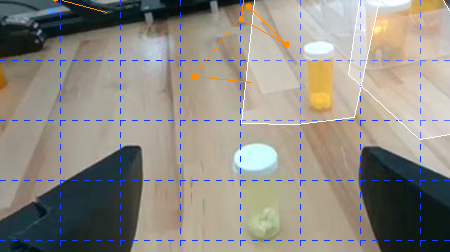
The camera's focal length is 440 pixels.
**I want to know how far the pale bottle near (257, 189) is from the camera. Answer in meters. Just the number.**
0.27

